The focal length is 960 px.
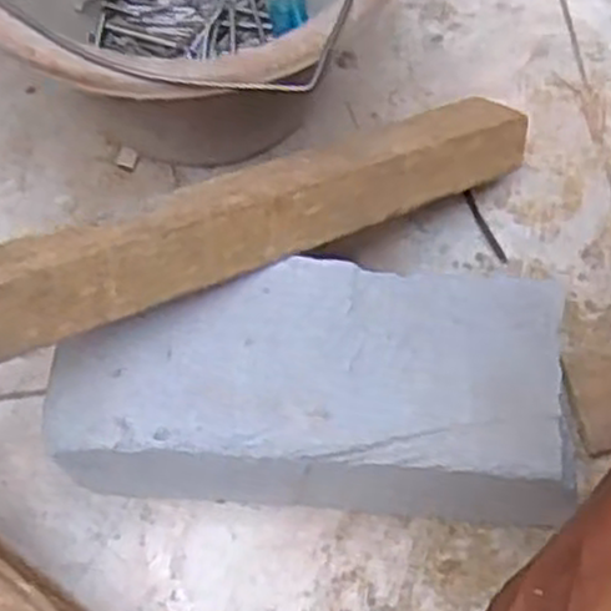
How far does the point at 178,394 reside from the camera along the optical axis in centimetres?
44.4

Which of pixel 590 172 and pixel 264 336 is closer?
pixel 264 336

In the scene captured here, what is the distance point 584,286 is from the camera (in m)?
0.565

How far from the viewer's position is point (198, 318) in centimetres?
45.9

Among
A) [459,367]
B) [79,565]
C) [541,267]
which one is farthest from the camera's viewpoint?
[541,267]

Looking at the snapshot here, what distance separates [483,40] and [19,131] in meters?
0.305

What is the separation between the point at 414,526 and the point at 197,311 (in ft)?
0.548

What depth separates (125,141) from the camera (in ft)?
1.987

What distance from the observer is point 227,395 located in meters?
0.442

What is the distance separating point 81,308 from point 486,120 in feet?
0.872

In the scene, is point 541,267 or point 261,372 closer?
point 261,372

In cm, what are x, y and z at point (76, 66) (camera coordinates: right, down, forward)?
(-10.1, -10.7, 43.9)

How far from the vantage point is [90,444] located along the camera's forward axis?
0.438 m

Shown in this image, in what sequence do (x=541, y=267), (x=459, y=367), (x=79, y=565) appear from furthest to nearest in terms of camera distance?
(x=541, y=267) → (x=79, y=565) → (x=459, y=367)

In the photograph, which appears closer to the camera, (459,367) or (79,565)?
(459,367)

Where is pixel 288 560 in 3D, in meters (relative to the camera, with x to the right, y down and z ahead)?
(-0.008, 0.134, 0.512)

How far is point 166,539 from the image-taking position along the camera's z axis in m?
0.518

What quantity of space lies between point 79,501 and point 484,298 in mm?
244

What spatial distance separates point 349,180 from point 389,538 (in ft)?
0.624

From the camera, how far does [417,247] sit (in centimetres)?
58.0

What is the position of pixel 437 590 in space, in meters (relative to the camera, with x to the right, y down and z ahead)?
(0.069, 0.148, 0.501)

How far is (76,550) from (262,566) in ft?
0.320

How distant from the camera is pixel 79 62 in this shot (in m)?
0.438
